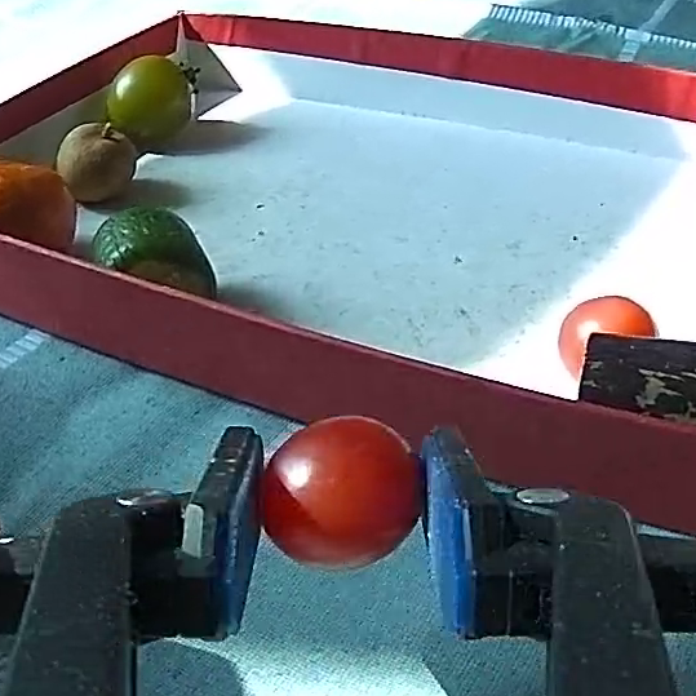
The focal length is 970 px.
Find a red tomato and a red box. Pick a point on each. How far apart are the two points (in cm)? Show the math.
Red tomato: pixel (341, 492), depth ≈ 11.4 cm
Red box: pixel (390, 382), depth ≈ 21.1 cm
Gap across the image ≈ 1.2 cm
Depth gap = 21.1 - 11.4 = 9.7 cm
Total distance = √(gap across the image² + depth gap²) = √(1.2² + 9.7²) = 9.8 cm
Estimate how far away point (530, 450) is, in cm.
20.2
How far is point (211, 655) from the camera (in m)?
0.176
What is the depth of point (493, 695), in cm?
16.5
